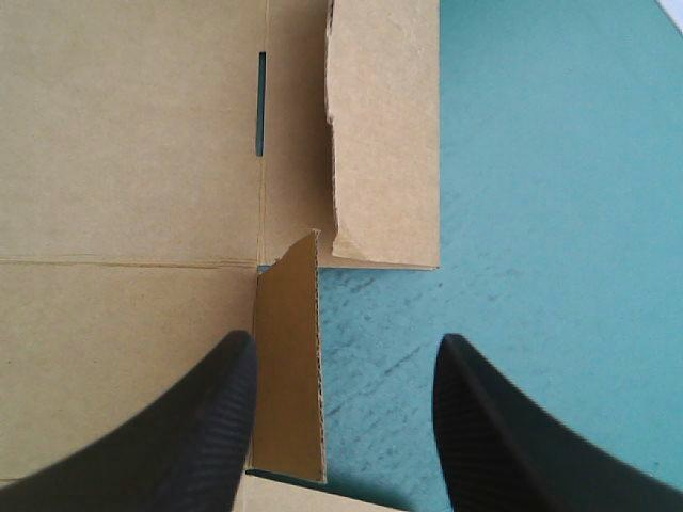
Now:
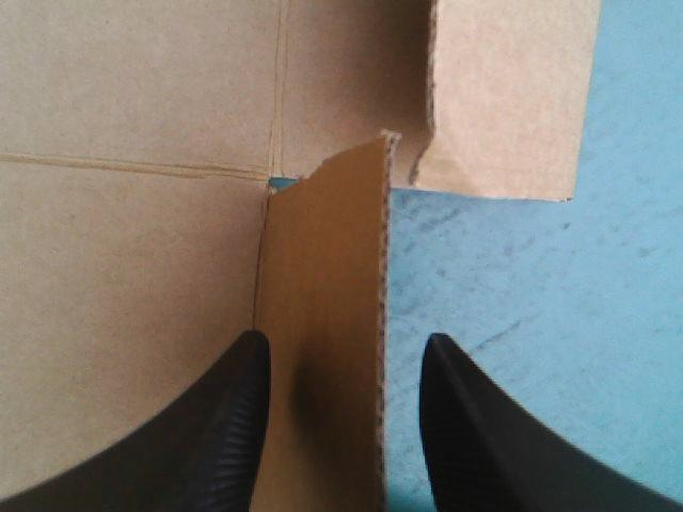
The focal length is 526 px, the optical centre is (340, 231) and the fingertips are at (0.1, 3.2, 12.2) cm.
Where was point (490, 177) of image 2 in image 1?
[373, 251]
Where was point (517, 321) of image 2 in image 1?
[418, 347]
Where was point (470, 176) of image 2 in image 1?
[361, 250]
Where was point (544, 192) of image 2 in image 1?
[412, 261]
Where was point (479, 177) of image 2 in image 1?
[367, 251]
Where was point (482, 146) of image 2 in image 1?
[366, 236]
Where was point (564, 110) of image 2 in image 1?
[419, 216]
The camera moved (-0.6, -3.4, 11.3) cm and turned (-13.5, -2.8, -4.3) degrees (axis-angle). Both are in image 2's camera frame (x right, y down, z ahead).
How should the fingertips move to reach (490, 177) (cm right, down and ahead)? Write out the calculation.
Match in image 1: (373, 251)
Lens distortion: small
Corrected for the turn = (373, 251) rotated by (13.5, 2.8, 4.3) degrees = (403, 129)
Shift in x = 403 - 490 = -87 px
Pixels from centre = 403 - 340 = 63 px
Depth = (focal length * move right - pixels from centre * move ahead) / shift = (526 * (-0.6) - 63 * 11.3) / (-87) = (-315.6 - 711.9) / (-87) = -1027.5 / (-87) = 11.8 cm
Right of the camera = (x - centre x) * depth / focal length = (490 - 340) * 11.8 / 526 = 3.4 cm
Down from the camera = (y - centre y) * depth / focal length = (177 - 231) * 11.8 / 526 = -1.2 cm
From the fingertips = (right, down, depth) - fingertips = (3.4, -1.2, 11.8) - (0.1, 3.2, 12.2) = (3.3, -4.4, -0.4) cm
Between the fingers? no
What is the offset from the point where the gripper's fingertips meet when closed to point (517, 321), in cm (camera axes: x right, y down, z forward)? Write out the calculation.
Match in image 1: (418, 347)
Lens distortion: small
Corrected for the turn = (418, 347) rotated by (13.5, 2.8, 4.3) degrees = (438, 228)
Shift in y = 228 - 321 = -93 px
Pixels from centre = 228 - 231 = -3 px
Depth = (focal length * move down - pixels from centre * move ahead) / shift = (526 * (-3.4) - (-3) * 11.3) / (-93) = (-1788.4 - (-33.9)) / (-93) = -1754.5 / (-93) = 18.9 cm
Right of the camera = (x - centre x) * depth / focal length = (517 - 340) * 18.9 / 526 = 6.4 cm
Down from the camera = (y - centre y) * depth / focal length = (321 - 231) * 18.9 / 526 = 3.2 cm
From the fingertips = (right, down, depth) - fingertips = (6.4, 3.2, 18.9) - (0.1, 3.2, 12.2) = (6.3, 0.0, 6.7) cm
Between the fingers? no
